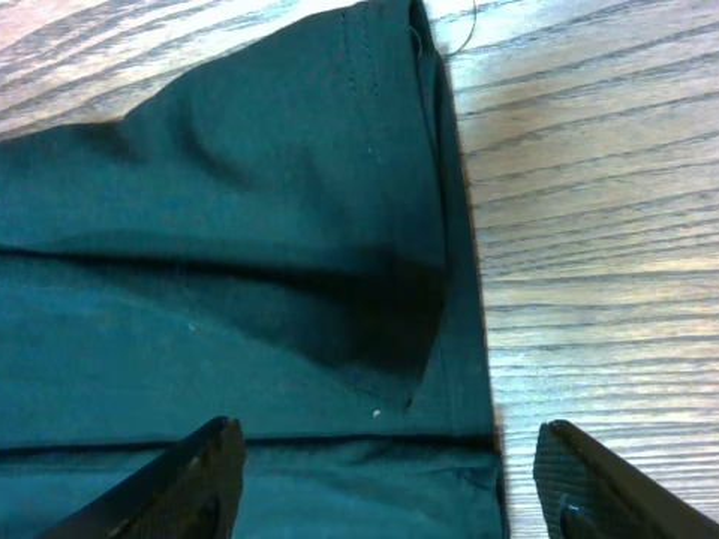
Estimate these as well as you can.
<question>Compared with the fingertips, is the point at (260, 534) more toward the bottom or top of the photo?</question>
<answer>bottom</answer>
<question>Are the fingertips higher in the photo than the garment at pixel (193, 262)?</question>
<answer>no</answer>
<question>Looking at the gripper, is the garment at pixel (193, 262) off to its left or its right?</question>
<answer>left</answer>
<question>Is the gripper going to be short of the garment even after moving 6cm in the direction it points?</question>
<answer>yes</answer>
